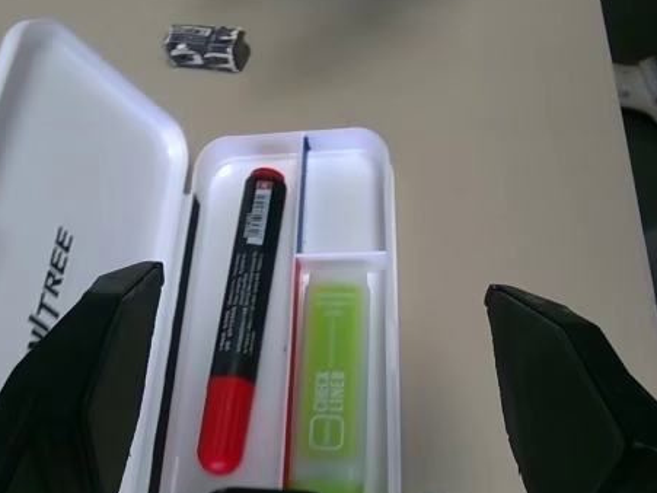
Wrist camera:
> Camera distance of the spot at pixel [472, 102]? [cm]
About 26.7 cm.
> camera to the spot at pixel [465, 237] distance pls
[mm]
236 mm, roughly.
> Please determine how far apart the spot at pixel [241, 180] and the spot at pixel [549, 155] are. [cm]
Close to 13.2 cm.
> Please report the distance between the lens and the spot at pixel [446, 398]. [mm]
Roughly 206 mm from the viewpoint.
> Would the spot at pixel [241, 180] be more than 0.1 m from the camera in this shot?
yes
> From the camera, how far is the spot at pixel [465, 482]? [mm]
I'd estimate 192 mm.
